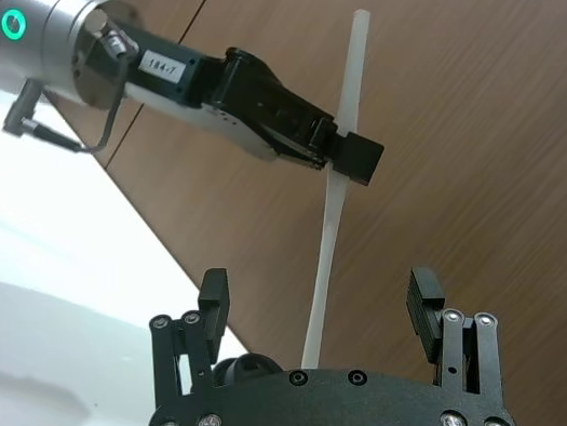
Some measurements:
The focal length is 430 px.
distance from the surface at [289, 257] to the surface at [88, 388]: 10.4 inches.
camera-nearest of the surface at [88, 388] and the surface at [289, 257]: The surface at [88, 388].
more distant: the surface at [239, 203] or the surface at [417, 253]: The surface at [239, 203].
